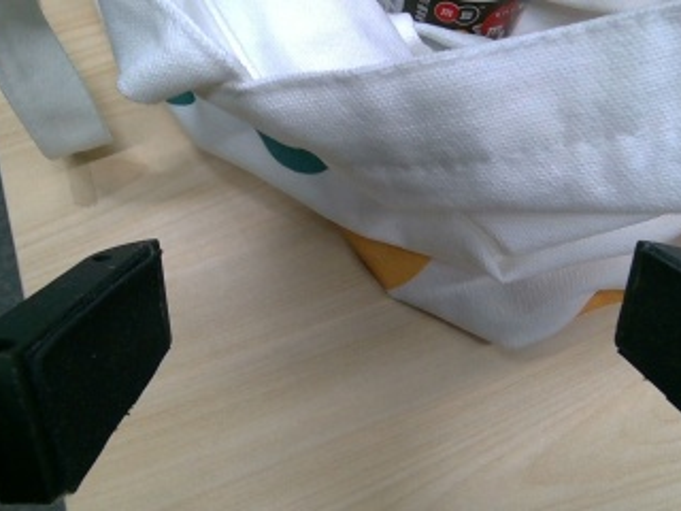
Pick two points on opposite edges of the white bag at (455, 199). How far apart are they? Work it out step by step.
True size ≈ 10.0 cm
Edges: (455, 35), (455, 322)
Apparent size = 322 - 35 = 287 px
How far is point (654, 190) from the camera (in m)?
0.098
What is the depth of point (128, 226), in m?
0.188
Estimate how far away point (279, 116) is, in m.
0.102
